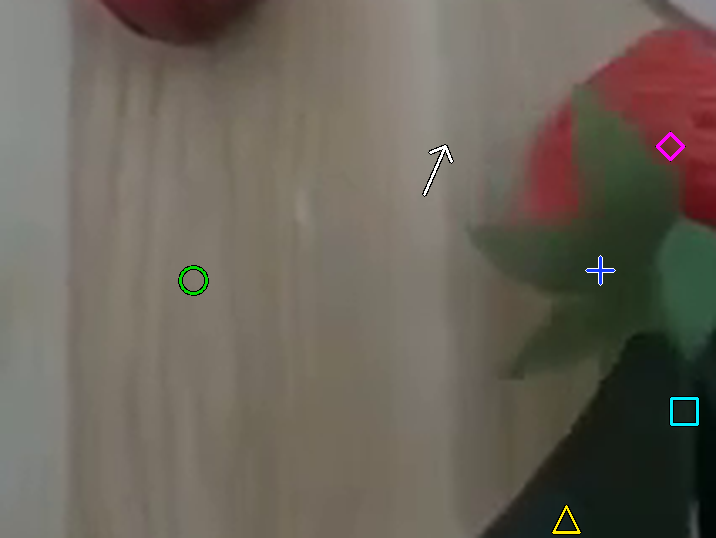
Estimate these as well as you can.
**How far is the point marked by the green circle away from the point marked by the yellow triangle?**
7.5 centimetres

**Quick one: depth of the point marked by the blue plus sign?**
11.2 centimetres

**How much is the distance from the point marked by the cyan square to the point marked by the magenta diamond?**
3.4 centimetres

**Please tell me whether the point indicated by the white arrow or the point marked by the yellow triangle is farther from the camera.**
The point indicated by the white arrow

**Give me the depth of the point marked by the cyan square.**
8.3 centimetres

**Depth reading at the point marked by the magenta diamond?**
10.7 centimetres

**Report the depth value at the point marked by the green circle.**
13.5 centimetres

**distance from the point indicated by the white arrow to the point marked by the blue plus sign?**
3.0 centimetres

